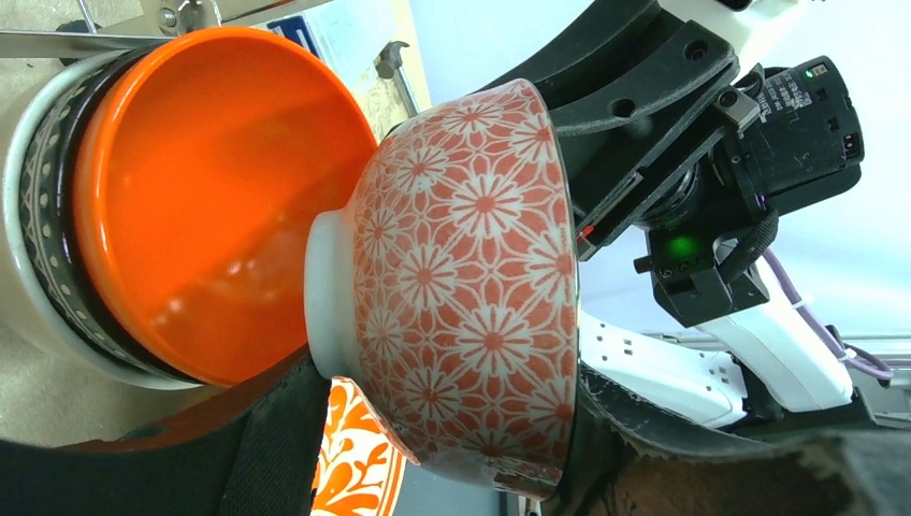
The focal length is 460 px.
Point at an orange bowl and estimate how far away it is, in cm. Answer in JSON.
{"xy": [229, 144], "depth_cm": 16.7}
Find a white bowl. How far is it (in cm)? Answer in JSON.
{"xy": [29, 316], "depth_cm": 12.1}
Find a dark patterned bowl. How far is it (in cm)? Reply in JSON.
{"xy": [45, 204], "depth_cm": 10.8}
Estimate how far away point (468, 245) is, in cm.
9.4
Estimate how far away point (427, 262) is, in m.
0.096
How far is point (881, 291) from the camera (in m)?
0.639
